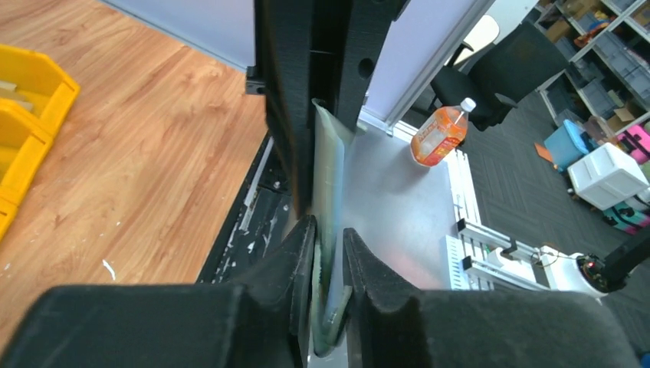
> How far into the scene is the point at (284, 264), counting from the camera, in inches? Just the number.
3.9
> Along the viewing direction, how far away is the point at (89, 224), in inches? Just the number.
18.4
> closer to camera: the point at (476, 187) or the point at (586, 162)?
point at (476, 187)
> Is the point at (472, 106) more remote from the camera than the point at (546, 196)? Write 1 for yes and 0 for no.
0
